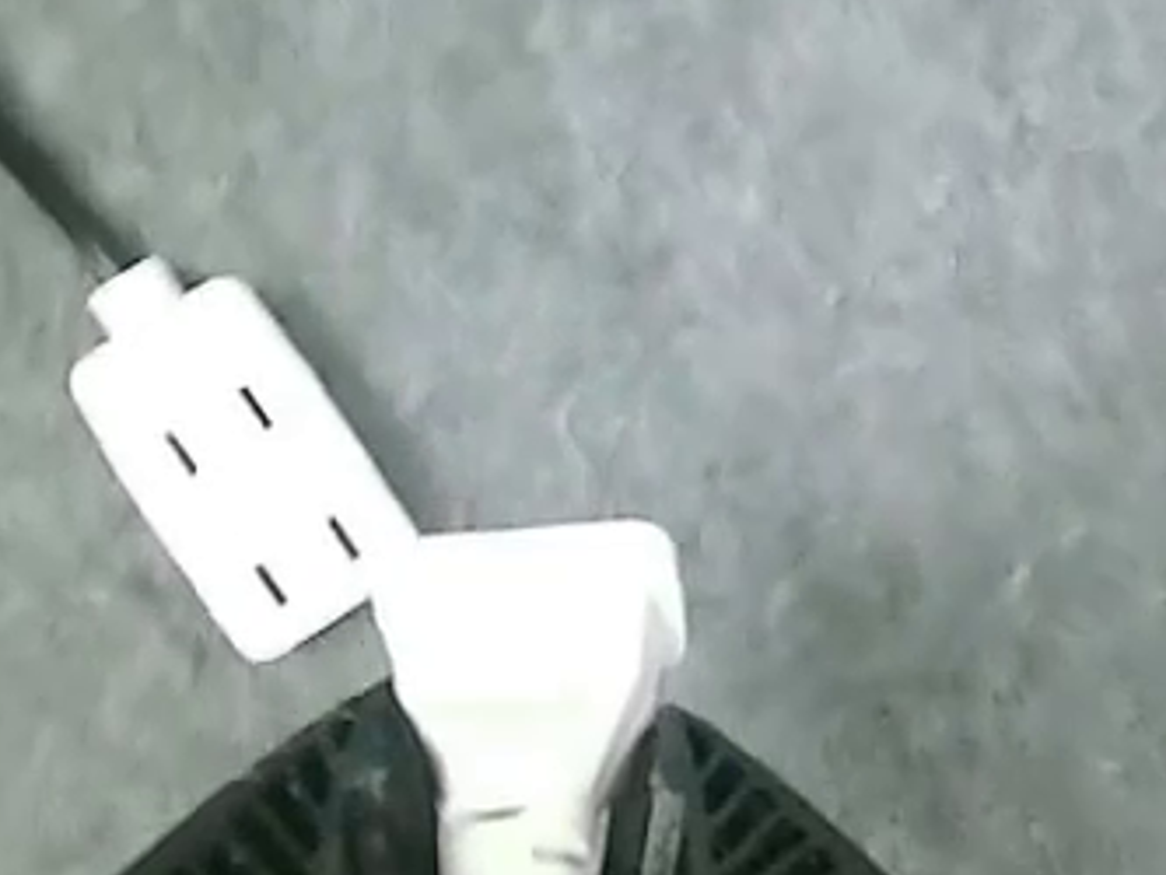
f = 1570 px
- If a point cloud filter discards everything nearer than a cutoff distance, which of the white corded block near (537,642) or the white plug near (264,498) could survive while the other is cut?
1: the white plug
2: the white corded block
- 1
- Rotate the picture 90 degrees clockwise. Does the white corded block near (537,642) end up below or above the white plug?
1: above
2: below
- 2
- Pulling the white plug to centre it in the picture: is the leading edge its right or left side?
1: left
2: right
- 2
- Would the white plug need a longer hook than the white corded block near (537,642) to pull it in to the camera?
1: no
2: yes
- 2
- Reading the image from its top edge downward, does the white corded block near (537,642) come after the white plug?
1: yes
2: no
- 1
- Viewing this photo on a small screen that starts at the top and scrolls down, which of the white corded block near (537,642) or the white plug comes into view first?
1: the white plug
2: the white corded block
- 1
